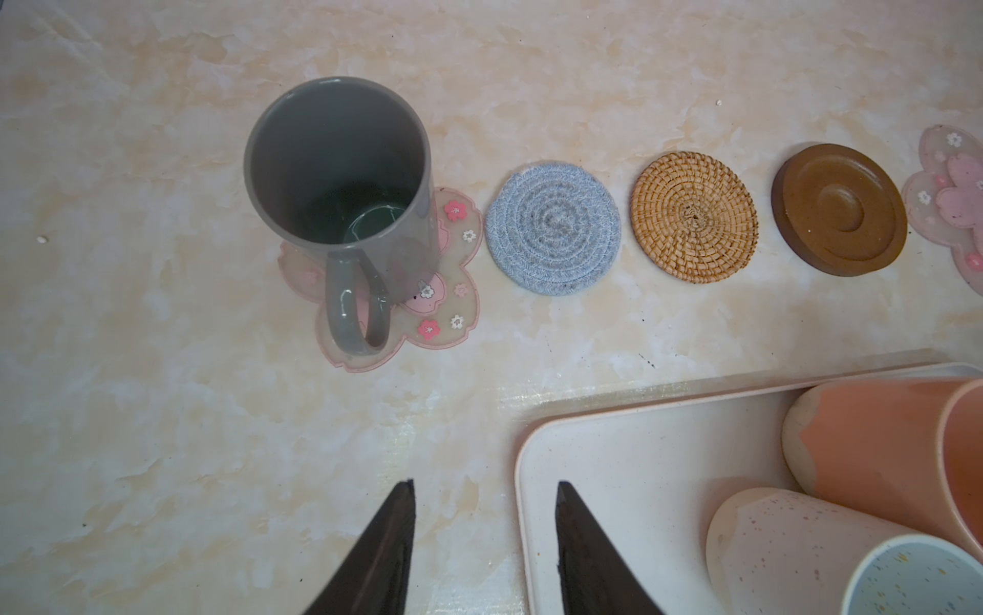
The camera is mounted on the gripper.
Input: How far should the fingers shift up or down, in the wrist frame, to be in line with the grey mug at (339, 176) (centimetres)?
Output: 5.7 up
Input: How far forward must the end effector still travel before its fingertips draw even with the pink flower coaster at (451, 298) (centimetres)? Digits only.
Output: 17.2
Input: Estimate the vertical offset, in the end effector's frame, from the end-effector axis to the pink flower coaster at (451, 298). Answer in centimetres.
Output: 2.7 down
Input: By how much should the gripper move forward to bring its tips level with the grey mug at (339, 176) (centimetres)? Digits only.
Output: 16.0
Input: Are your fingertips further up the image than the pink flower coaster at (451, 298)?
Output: no
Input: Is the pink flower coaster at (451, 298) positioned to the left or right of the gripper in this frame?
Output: left
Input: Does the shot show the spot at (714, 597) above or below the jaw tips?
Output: below
